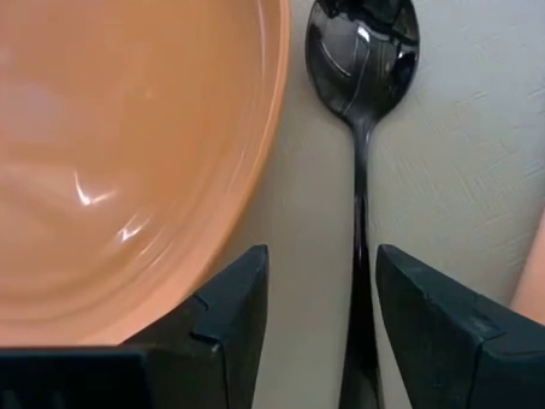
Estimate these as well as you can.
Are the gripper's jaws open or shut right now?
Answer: The gripper is open, with a clear gap between its two fingers.
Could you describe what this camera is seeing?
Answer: A shiny black spoon lies on a pale, lightly textured surface, with its handle running down between two dark gripper fingers. To the left is part of a glossy orange dish or bowl, and a bit of something peach-colored shows at the right edge.
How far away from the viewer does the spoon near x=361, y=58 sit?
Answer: 13.0 cm
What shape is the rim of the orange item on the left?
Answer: Smoothly curved, like part of a circle or oval
